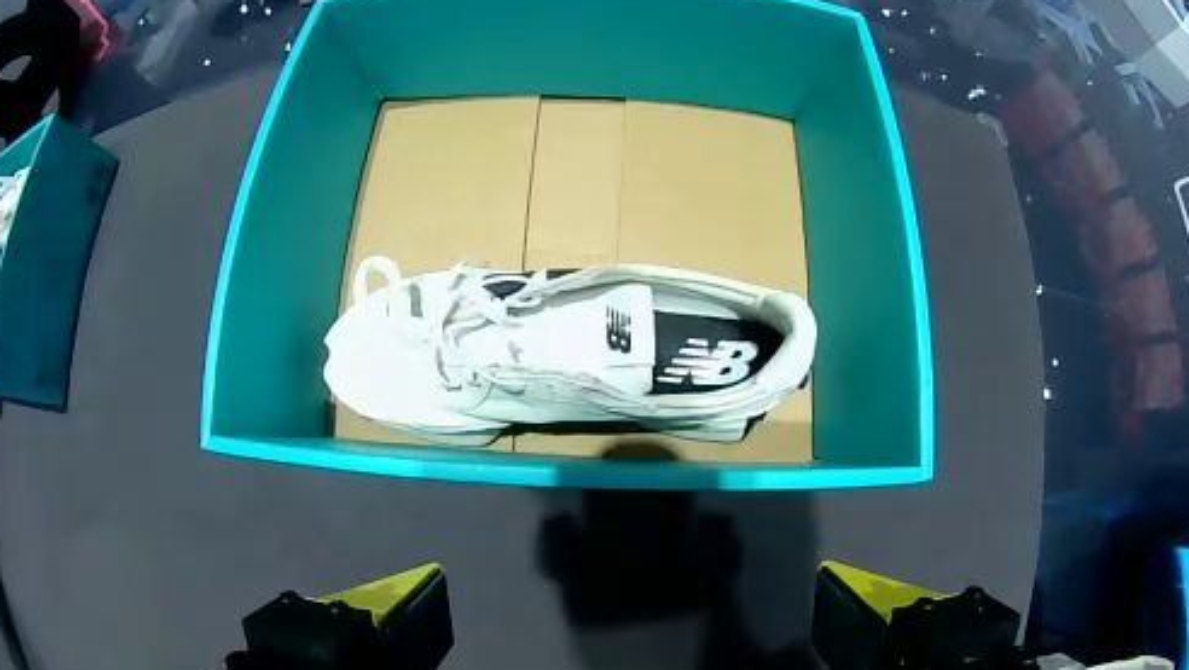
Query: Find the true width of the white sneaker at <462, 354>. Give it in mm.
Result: 75 mm
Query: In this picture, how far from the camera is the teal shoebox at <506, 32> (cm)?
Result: That's 28.6 cm.
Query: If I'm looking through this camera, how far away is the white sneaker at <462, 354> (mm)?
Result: Depth: 258 mm.
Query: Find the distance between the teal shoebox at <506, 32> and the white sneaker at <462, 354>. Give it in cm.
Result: Somewhere around 23.2 cm.
